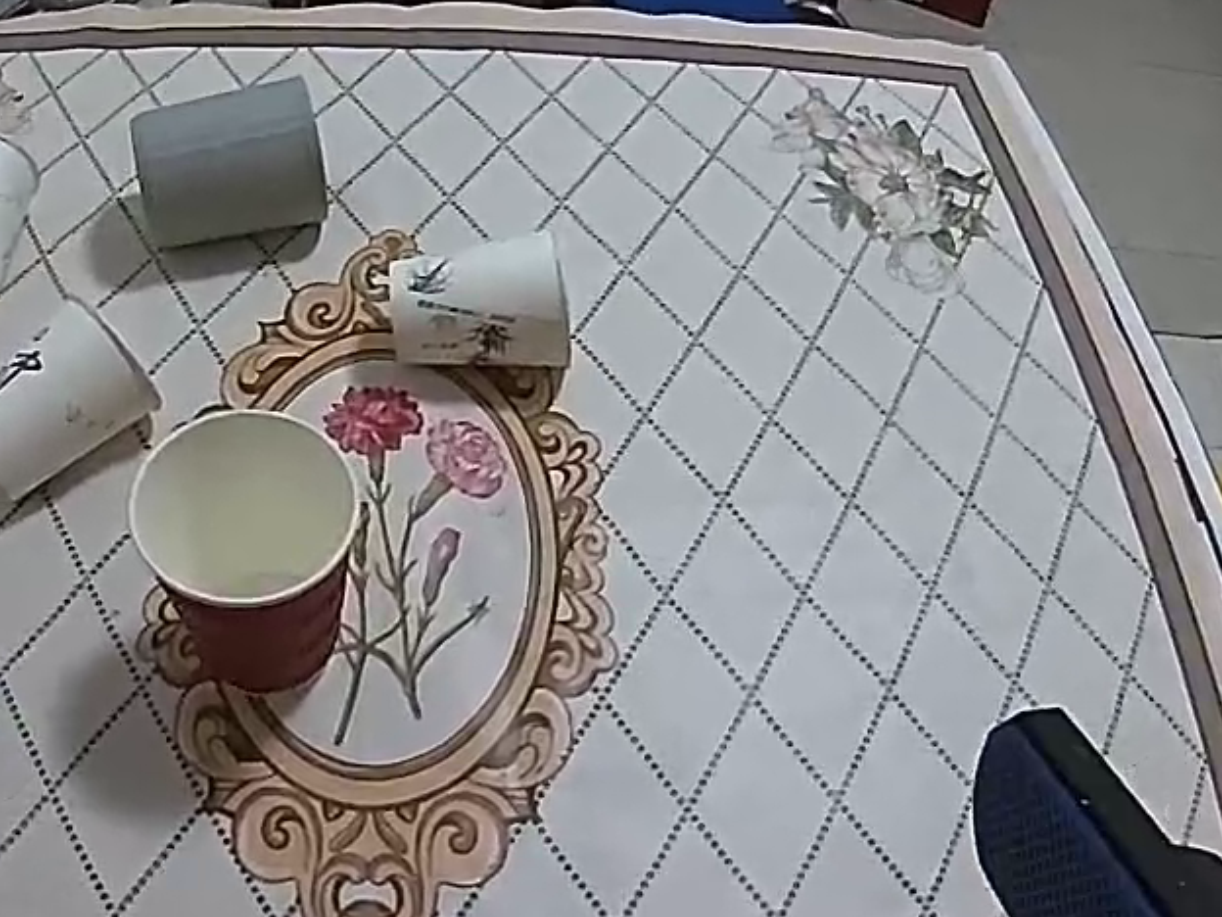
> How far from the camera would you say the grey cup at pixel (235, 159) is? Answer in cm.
Around 63 cm.
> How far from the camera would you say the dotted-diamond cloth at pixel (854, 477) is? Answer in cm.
Around 60 cm.
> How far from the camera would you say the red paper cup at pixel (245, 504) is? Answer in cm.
Around 45 cm.
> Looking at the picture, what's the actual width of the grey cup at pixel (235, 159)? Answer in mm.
Around 99 mm.
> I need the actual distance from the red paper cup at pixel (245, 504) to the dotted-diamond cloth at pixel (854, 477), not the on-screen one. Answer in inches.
Around 12 in.
